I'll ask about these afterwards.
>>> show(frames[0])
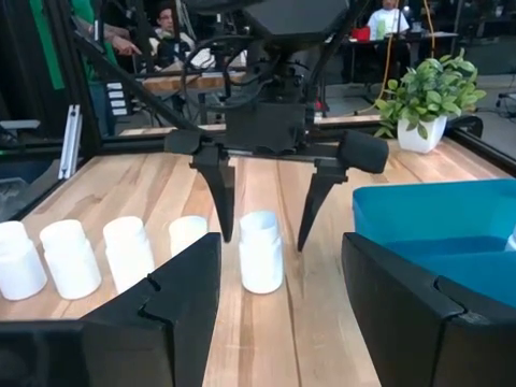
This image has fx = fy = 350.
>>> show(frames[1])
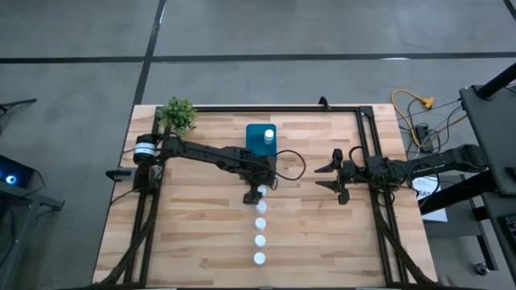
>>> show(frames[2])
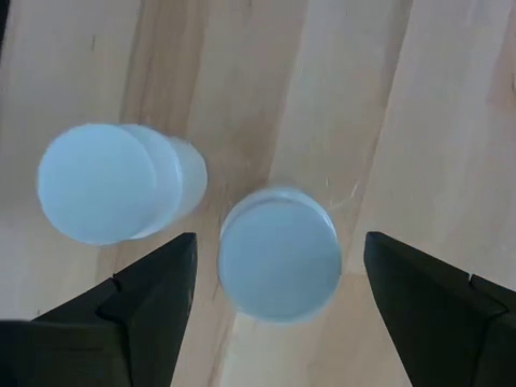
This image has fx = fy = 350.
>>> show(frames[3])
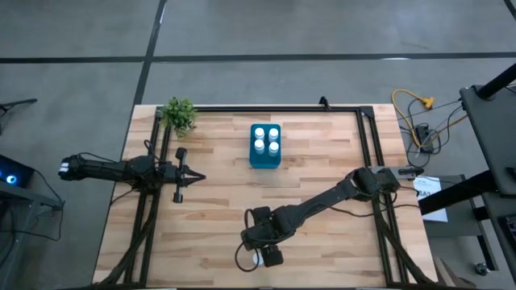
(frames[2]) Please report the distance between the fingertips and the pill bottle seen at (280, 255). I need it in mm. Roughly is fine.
10 millimeters.
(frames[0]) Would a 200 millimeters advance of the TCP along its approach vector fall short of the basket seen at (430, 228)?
Yep.
